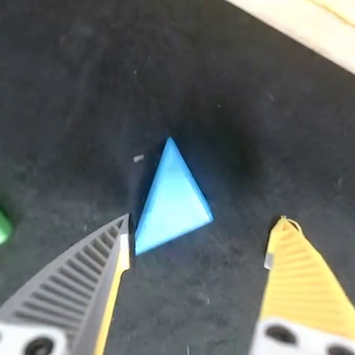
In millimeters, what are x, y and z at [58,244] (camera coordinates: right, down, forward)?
(-48, 27, 131)

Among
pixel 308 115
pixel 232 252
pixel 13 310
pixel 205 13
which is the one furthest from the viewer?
pixel 232 252

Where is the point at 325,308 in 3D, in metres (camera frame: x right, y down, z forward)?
(0.036, 0.032, 0.087)

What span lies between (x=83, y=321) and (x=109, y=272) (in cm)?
2.2

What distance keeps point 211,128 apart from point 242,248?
55 mm

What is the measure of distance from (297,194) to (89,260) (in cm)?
8.5

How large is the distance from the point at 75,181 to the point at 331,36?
9.8 centimetres

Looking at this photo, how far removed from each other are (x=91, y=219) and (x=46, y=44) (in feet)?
0.210

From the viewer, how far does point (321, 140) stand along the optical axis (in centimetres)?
12.9

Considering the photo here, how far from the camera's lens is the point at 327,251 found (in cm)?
15.4

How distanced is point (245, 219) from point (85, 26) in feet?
0.303

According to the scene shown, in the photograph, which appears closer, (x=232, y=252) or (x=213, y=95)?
(x=213, y=95)

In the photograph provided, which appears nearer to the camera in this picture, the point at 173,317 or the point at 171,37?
the point at 171,37

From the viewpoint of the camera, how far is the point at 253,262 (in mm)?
149

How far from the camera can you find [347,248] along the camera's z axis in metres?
0.155

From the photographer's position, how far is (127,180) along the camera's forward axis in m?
0.123

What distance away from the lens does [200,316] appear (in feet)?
0.525

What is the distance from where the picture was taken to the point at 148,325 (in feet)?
0.518

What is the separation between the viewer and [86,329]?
0.079 m

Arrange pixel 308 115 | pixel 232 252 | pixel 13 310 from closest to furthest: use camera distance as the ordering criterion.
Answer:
1. pixel 13 310
2. pixel 308 115
3. pixel 232 252

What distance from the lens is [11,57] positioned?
0.099 metres

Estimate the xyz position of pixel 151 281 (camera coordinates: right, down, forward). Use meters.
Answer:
(-0.011, 0.045, 0.146)
